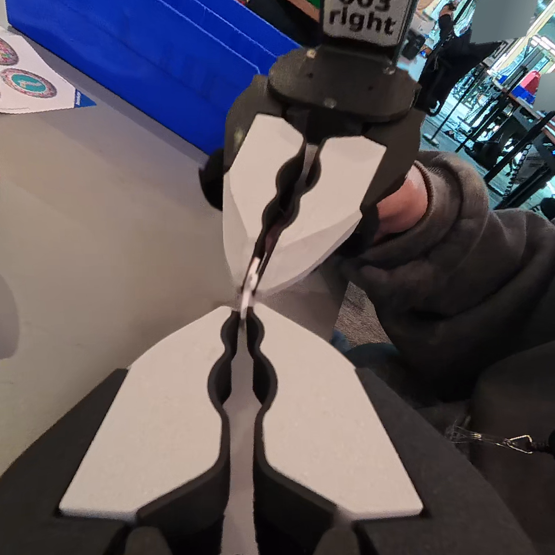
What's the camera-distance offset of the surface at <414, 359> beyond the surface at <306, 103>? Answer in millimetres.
137
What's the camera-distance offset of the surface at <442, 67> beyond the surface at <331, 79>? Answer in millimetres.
3304
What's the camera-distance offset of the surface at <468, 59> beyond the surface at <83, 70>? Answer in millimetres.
2991
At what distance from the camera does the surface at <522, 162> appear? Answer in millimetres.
3887
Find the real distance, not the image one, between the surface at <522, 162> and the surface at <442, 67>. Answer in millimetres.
1195
